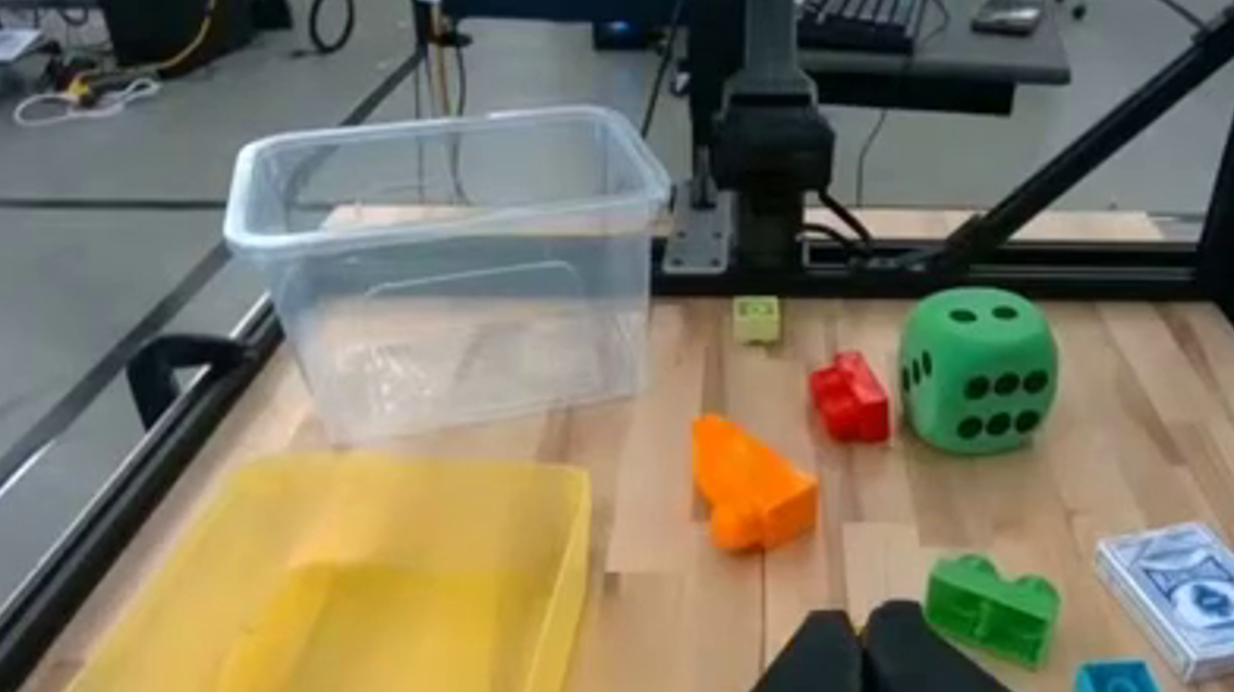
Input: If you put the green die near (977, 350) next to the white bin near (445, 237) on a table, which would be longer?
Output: The white bin
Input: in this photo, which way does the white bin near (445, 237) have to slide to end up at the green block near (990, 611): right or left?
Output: Right
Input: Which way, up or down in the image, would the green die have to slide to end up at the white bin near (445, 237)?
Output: Up
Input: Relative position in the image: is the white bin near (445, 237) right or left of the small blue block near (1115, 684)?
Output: Left
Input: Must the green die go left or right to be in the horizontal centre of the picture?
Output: Left
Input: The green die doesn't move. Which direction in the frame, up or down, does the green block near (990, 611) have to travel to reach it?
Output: Up
